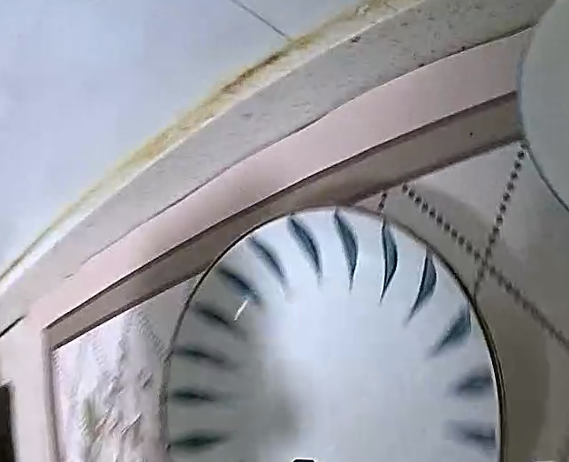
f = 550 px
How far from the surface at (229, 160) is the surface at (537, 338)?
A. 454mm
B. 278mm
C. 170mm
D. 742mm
C
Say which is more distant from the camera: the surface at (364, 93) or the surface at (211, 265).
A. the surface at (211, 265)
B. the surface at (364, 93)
A
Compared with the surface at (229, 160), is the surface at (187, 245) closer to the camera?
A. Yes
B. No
B
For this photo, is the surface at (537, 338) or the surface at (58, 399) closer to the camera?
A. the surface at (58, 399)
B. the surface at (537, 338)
B
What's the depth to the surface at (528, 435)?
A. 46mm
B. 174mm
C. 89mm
B
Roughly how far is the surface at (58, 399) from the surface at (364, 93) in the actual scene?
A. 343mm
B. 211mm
A
